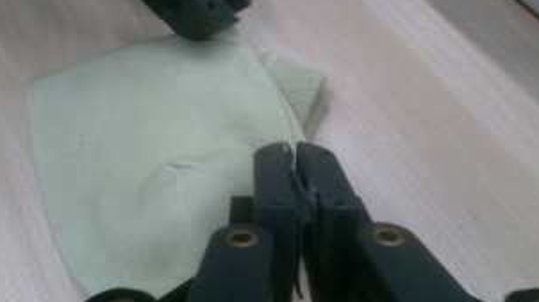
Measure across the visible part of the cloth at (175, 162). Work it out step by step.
Actual size ≈ 8.4 cm
Endpoints: (44, 197), (301, 130)
Apparent size = √((301 − 44)² + (197 − 130)²) = 266 px
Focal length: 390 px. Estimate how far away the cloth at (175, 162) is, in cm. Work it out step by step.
Depth = focal length × actual size / apparent size = 390 × 8.4 / 266 = 12.3 cm
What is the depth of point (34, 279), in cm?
12.1
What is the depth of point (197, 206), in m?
0.102
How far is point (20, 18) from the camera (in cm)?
16.8
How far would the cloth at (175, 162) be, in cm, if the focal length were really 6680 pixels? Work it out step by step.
Depth = focal length × actual size / apparent size = 6680 × 8.4 / 266 = 210.9 cm
